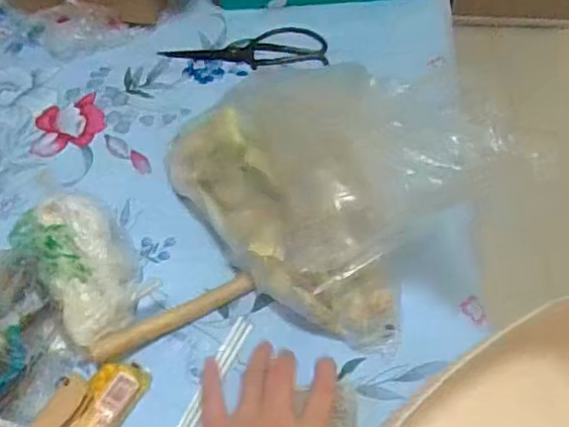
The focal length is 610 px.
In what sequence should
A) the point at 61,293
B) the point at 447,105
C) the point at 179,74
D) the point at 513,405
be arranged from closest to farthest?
the point at 513,405 < the point at 61,293 < the point at 447,105 < the point at 179,74

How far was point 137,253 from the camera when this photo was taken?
0.59 metres

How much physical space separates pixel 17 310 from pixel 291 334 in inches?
9.19

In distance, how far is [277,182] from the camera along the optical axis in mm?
573

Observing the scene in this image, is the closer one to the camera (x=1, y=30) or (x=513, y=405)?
(x=513, y=405)

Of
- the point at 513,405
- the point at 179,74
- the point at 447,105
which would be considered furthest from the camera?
the point at 179,74

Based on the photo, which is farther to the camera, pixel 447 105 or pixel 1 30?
pixel 1 30

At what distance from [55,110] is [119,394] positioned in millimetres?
354

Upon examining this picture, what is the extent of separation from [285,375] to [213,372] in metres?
0.06

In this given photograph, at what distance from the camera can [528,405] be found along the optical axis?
0.46 metres

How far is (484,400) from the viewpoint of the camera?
0.46 meters

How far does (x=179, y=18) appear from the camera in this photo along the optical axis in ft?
2.46

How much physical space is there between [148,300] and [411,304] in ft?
0.79

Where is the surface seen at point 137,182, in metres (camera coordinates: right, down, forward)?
(-0.154, -0.032, 0.636)

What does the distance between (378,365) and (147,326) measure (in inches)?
8.15

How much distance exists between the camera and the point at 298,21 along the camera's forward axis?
0.76 meters

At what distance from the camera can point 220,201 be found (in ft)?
1.89

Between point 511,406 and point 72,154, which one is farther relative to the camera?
point 72,154

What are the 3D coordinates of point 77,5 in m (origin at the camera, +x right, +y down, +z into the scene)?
(-0.253, -0.253, 0.740)

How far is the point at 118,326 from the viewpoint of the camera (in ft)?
1.76

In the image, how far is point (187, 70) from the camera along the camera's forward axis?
28.59 inches

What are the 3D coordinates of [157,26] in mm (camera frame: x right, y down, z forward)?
(-154, -226, 735)

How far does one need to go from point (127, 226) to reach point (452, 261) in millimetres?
318
